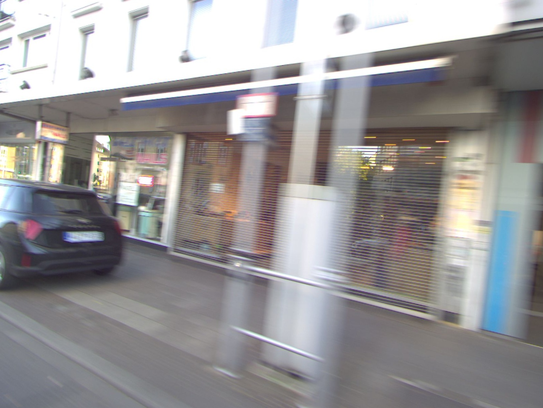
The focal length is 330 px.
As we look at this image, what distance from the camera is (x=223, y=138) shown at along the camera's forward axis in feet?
24.1

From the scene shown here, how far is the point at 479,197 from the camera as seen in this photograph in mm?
5127

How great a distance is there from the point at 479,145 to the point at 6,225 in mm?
6724

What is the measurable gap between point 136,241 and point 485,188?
7.95 metres

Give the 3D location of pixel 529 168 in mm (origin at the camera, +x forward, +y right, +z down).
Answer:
(4796, 3603, -481)

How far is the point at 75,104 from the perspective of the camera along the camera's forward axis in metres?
8.34

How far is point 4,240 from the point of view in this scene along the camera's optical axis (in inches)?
164

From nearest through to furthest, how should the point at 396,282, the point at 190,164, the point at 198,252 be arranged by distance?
the point at 396,282
the point at 198,252
the point at 190,164

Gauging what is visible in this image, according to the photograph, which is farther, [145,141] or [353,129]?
[145,141]

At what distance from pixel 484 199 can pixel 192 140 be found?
633cm

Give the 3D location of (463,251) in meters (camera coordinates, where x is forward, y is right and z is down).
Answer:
(5.18, 2.93, 0.70)

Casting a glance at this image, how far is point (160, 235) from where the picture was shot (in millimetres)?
10126

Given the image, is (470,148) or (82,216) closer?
(82,216)

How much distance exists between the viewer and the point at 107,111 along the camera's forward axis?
8.82 meters

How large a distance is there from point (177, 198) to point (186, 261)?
154 cm

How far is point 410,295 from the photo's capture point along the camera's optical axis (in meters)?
5.87

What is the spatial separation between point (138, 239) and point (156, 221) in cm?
64

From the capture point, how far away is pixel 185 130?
302 inches

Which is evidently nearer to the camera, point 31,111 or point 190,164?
point 190,164

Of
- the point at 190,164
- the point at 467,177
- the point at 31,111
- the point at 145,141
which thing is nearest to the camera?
the point at 467,177

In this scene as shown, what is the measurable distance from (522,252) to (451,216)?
989 mm

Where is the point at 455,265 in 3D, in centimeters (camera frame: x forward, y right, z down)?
(522, 284, 92)

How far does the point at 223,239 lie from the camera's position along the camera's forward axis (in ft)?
27.2
